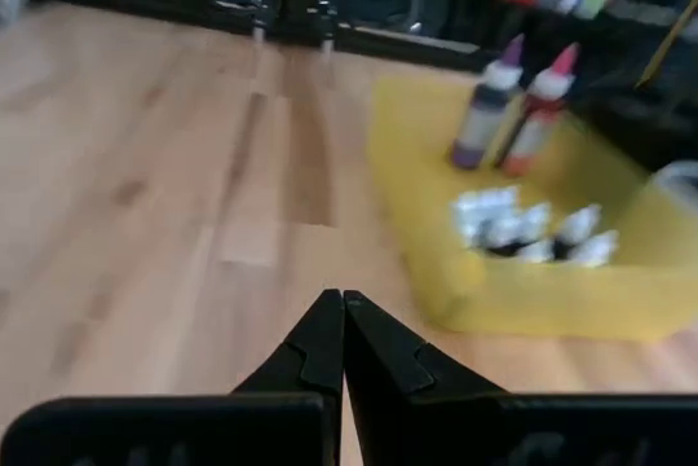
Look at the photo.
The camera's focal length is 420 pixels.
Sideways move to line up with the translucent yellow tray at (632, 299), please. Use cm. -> right 18.0 centimetres
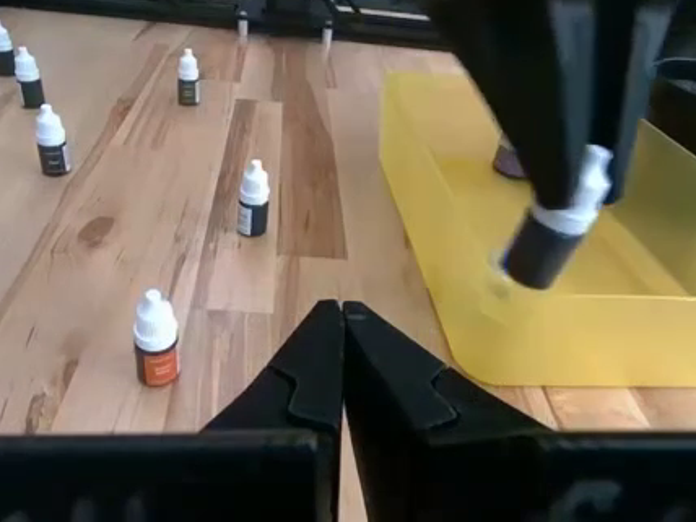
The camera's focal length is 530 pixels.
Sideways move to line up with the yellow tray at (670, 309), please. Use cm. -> right 15.8 centimetres
